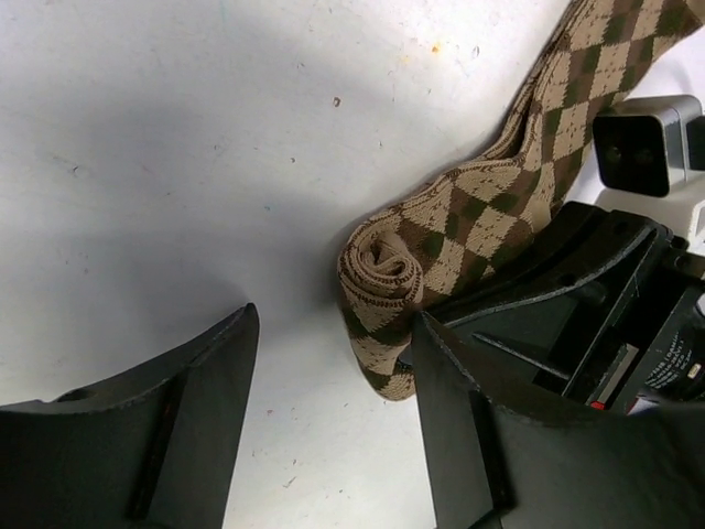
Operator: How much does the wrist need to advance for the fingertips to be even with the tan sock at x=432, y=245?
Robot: 41 millimeters
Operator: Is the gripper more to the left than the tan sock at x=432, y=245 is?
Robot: Yes
